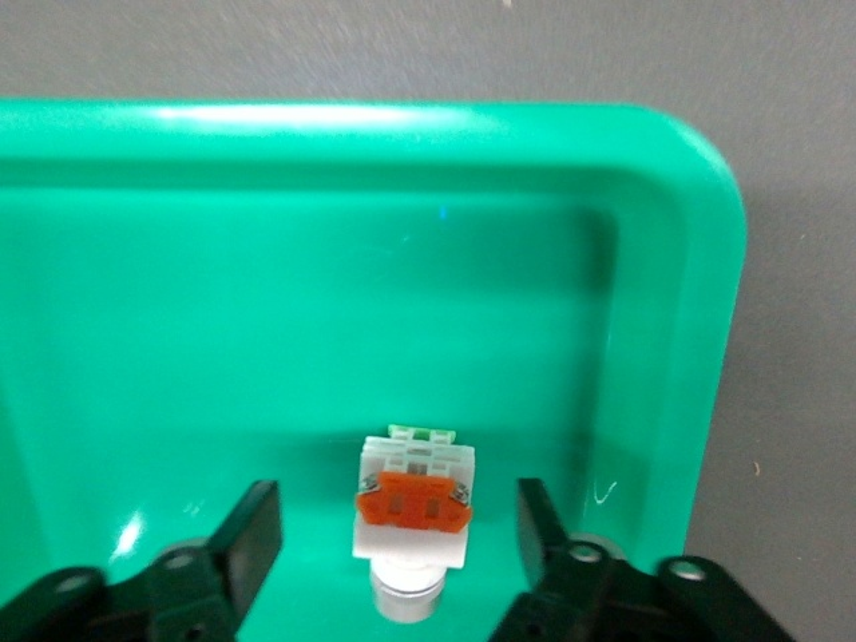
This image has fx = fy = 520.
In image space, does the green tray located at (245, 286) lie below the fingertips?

no

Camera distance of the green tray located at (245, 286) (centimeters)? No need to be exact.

17cm

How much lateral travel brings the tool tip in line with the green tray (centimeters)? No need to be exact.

5cm to the left

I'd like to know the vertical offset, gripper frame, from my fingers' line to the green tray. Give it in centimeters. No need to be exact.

7cm up

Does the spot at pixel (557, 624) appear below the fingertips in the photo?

yes

